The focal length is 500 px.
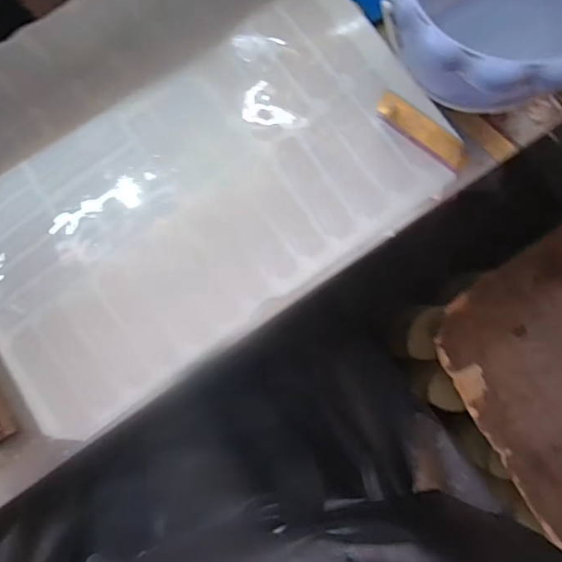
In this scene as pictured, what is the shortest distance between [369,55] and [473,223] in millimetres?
455

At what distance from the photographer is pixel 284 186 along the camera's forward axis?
0.410 m

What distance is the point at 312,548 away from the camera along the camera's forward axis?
24.6 cm

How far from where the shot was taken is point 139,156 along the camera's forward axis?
0.419 metres

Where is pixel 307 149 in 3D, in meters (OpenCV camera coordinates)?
(0.022, -0.112, 0.411)

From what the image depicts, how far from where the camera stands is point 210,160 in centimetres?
41.3

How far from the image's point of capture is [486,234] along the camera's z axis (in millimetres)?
785

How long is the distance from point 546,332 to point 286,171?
1.418ft

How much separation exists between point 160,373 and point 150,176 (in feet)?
0.541

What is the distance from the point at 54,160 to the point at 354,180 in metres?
0.265

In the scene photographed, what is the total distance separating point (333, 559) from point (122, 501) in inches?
7.18

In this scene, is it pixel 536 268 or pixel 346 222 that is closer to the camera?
pixel 346 222

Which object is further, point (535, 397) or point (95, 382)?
point (535, 397)

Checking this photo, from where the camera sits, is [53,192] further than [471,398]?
No

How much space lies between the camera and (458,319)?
2.097 ft

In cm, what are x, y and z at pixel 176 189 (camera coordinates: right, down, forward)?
(-8.9, -8.0, 41.3)

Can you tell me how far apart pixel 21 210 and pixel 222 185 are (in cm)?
17.8

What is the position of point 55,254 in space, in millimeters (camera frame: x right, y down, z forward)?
(-194, -24, 416)

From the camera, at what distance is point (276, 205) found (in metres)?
0.410

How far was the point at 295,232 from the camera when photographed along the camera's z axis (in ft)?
1.335

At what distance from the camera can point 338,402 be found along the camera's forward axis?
44.4 cm
